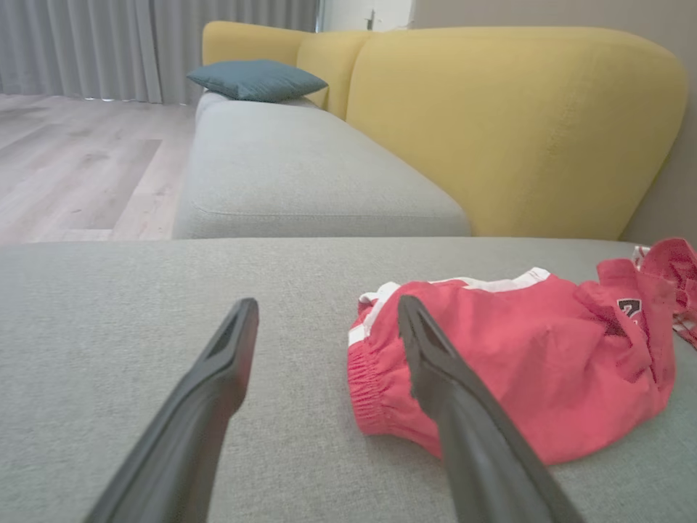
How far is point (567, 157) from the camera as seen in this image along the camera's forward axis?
631 mm

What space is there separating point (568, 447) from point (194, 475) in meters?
0.239

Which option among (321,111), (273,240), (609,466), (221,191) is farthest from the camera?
(321,111)

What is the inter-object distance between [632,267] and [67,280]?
479 millimetres

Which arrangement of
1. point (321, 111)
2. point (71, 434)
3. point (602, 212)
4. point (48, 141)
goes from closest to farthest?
1. point (71, 434)
2. point (602, 212)
3. point (321, 111)
4. point (48, 141)

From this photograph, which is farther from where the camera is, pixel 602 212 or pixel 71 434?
pixel 602 212

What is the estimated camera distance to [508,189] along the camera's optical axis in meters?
0.699

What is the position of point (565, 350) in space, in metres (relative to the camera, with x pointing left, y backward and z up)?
(-0.151, -0.250, -0.062)

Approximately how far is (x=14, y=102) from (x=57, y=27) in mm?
707

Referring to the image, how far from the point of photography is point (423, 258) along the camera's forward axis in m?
0.418

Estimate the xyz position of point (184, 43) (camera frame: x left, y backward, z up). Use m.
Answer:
(1.405, -2.982, 1.865)

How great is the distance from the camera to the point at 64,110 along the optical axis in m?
2.425

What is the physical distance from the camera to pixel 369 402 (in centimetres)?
19.4

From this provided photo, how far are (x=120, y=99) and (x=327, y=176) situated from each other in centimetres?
327.8

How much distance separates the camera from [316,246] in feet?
1.394

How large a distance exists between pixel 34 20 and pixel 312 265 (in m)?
3.757

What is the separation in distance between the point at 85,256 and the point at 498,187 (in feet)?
2.258

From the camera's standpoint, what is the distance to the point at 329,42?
1.806 m

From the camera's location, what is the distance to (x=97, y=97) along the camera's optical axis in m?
2.935

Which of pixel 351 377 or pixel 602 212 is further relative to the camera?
pixel 602 212

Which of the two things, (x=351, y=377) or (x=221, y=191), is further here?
(x=221, y=191)

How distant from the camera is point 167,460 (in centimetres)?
5.6

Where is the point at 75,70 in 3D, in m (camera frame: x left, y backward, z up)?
(2.269, -2.795, 1.594)
